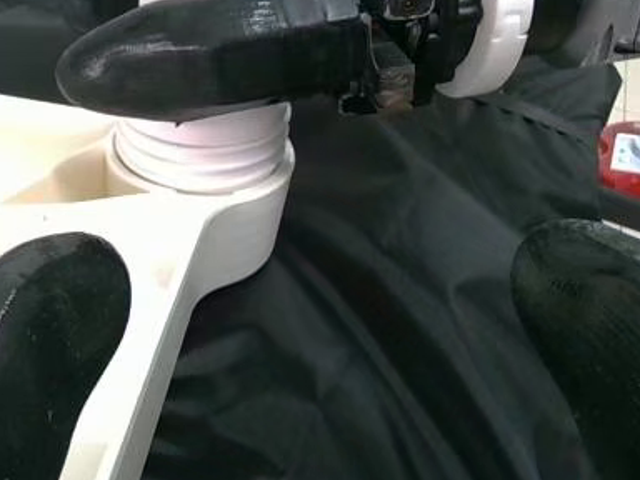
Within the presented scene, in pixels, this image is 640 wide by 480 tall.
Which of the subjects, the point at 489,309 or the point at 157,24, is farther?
the point at 489,309

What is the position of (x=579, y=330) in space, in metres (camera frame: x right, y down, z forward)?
(0.032, 0.011, 0.087)

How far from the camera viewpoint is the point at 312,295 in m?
0.198

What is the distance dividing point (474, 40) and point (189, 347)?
106 mm

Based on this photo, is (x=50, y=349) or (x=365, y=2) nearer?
(x=50, y=349)

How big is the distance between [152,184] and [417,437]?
9.3 centimetres

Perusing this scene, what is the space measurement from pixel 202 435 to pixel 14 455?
9.6cm

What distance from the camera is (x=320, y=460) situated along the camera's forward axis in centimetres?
15.8

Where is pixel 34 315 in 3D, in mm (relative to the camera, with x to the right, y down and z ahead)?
(-30, 8, 70)

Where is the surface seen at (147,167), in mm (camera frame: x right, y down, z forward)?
(-46, -20, 176)

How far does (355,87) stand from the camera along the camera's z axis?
161 millimetres

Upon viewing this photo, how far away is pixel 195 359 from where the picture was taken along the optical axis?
0.572 feet

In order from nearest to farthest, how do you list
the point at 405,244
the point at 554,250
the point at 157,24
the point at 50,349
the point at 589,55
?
the point at 50,349, the point at 554,250, the point at 157,24, the point at 589,55, the point at 405,244

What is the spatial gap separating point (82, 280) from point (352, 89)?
0.313ft

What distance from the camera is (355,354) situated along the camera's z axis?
0.184 metres

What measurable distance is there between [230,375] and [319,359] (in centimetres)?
2.4

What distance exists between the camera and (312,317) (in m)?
0.191

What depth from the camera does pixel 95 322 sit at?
88mm

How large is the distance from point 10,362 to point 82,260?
0.92 inches

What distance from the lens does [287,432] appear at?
0.162m

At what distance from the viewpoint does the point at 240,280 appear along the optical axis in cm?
20.0

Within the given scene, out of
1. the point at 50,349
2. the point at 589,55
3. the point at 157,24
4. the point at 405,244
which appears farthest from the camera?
the point at 405,244
